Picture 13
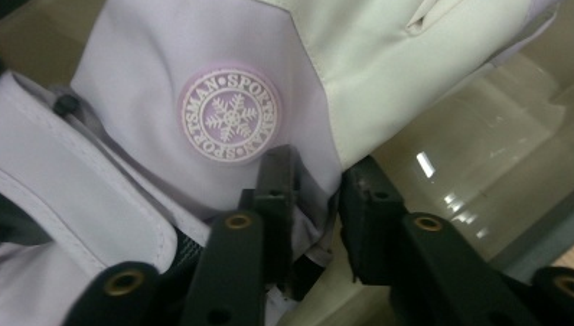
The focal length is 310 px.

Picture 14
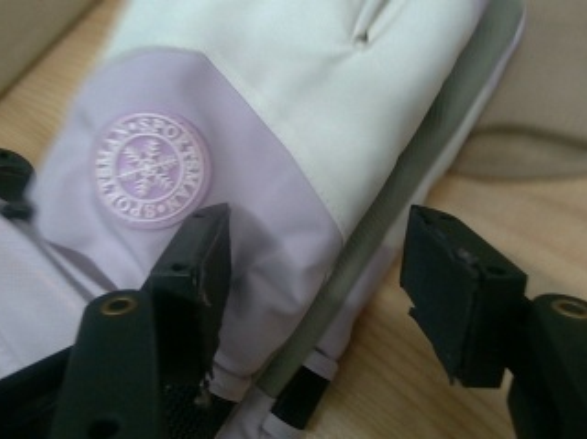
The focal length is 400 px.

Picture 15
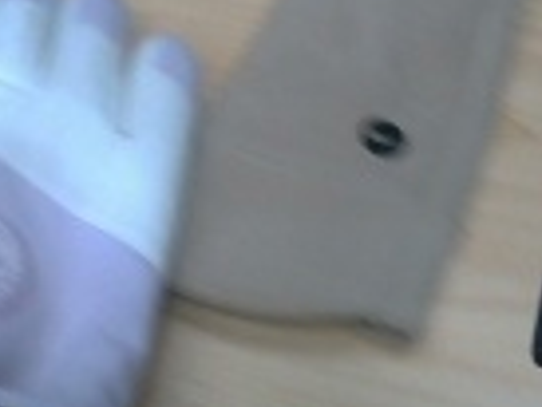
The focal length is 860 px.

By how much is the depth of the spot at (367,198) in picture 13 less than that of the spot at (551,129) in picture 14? 0.054 meters
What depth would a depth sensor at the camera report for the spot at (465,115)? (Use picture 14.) approx. 0.129 meters
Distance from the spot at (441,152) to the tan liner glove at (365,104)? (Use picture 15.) approx. 0.028 meters
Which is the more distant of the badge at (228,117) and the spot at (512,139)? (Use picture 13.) the spot at (512,139)
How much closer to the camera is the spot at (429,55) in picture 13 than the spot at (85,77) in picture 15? 0.173 meters
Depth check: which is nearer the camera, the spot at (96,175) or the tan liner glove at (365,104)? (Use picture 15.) the spot at (96,175)
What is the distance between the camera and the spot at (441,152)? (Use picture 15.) approx. 0.288 meters
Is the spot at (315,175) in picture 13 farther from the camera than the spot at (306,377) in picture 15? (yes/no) no
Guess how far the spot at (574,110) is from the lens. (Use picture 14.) approx. 0.132 meters
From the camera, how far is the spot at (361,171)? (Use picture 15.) approx. 0.279 meters
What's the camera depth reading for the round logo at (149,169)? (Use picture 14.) approx. 0.109 meters
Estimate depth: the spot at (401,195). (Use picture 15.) approx. 0.276 meters
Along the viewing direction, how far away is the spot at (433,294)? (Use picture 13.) approx. 0.055 meters
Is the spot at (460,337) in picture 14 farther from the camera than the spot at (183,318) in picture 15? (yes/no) no
